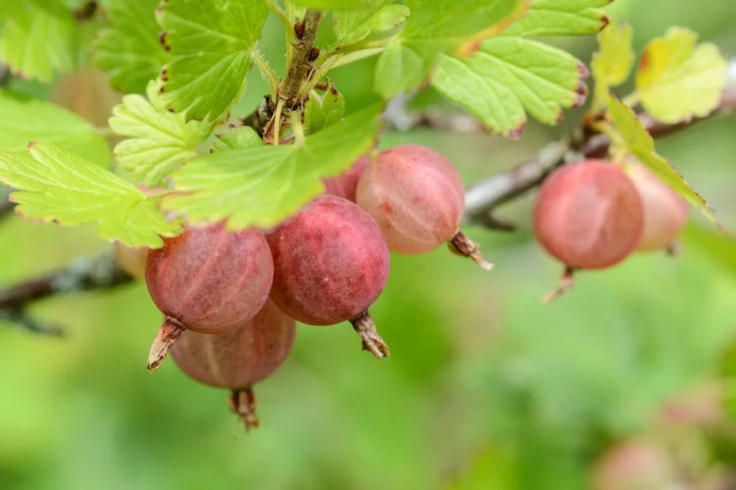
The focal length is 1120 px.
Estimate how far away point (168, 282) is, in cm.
15.4
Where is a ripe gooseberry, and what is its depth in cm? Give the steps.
Pixel: (331, 266)
Edges: (309, 204), (377, 356)
Span in the image = sqrt((377 - 309)^2 + (356 - 204)^2) = 167 px
Actual span: about 2.3 cm
Depth = focal length * actual span / span in the image = 1120 * 2.3 / 167 = 15.4 cm
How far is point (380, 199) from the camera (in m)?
0.172
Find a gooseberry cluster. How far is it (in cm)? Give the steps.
Pixel: (299, 268)
Edges: (149, 357), (461, 183)
Span in the image = sqrt((461 - 149)^2 + (357 - 183)^2) = 357 px
Actual span: about 5.1 cm
Depth = focal length * actual span / span in the image = 1120 * 5.1 / 357 = 16.0 cm
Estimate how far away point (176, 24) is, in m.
0.156
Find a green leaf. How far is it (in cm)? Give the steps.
Pixel: (269, 176)
Edges: (165, 208), (375, 135)
Span in the image = sqrt((375 - 165)^2 + (208 - 135)^2) = 222 px
Actual span: about 2.9 cm
Depth = focal length * actual span / span in the image = 1120 * 2.9 / 222 = 14.6 cm
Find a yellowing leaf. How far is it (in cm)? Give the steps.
Pixel: (649, 153)
Edges: (609, 100), (714, 222)
Span in the image = sqrt((714 - 609)^2 + (222 - 100)^2) = 161 px
Actual span: about 2.5 cm
Depth = focal length * actual span / span in the image = 1120 * 2.5 / 161 = 17.4 cm
